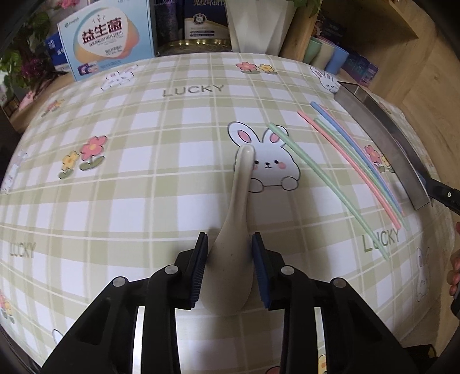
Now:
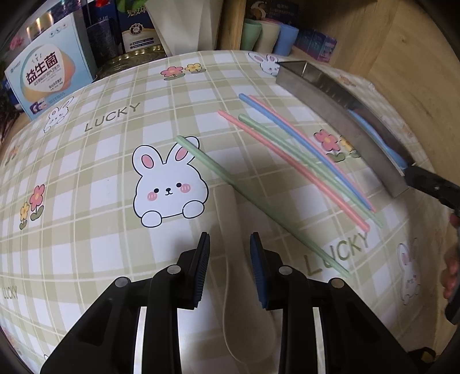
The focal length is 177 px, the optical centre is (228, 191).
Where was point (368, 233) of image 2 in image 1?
[399, 230]
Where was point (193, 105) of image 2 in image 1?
[276, 101]
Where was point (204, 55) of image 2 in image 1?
[273, 59]
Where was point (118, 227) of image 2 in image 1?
[215, 188]
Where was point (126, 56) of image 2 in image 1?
[186, 42]
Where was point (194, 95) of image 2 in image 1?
[274, 92]
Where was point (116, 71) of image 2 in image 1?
[182, 53]
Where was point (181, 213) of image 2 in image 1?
[280, 185]
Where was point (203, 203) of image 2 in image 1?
[297, 180]
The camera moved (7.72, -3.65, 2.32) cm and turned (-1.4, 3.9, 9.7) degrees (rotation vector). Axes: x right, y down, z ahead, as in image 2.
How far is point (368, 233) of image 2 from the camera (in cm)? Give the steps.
In image 1: (399, 230)
Lens distortion: too large to triangulate
Depth ~ 15.2 cm
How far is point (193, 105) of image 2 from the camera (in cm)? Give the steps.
In image 1: (276, 101)
Lens distortion: too large to triangulate
Depth ~ 21.2 cm
